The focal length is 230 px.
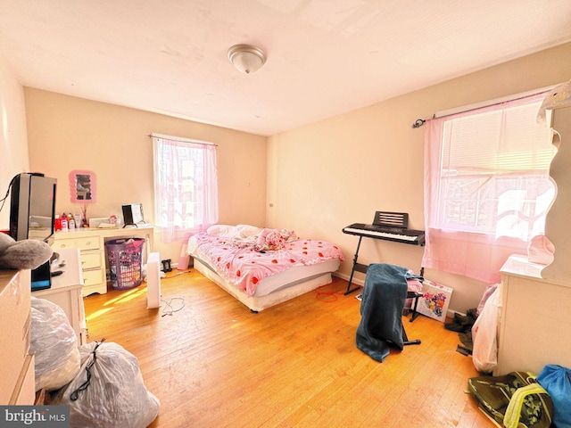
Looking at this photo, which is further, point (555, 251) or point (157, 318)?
point (157, 318)

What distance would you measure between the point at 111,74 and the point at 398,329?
3.74 m

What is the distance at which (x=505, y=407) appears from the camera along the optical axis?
1349 millimetres

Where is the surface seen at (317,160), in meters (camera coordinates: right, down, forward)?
(0.54, -0.91, 3.87)

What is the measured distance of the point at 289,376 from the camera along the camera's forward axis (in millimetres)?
1646

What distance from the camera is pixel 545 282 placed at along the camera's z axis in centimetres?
144

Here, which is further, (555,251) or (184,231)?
(184,231)

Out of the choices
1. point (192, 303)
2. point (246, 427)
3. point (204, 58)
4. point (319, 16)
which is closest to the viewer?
point (246, 427)

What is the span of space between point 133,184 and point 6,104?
1.48 m

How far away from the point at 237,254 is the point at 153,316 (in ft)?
3.55

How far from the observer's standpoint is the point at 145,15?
1585 mm

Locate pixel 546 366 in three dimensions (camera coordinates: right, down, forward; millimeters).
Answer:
(1614, 941, 1396)

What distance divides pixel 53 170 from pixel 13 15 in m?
1.89

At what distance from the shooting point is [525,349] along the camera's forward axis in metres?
1.50

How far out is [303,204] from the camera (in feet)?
13.8

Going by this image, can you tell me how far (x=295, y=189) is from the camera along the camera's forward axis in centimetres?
434

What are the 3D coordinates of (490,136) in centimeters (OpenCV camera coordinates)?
(196, -74, 216)

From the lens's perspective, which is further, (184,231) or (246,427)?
(184,231)

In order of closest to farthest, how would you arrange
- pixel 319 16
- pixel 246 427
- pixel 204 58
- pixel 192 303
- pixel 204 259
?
pixel 246 427
pixel 319 16
pixel 204 58
pixel 192 303
pixel 204 259

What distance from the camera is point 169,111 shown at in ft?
11.4

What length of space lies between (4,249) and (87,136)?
10.8 ft

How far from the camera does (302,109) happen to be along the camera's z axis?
3305 mm

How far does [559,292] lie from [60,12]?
149 inches
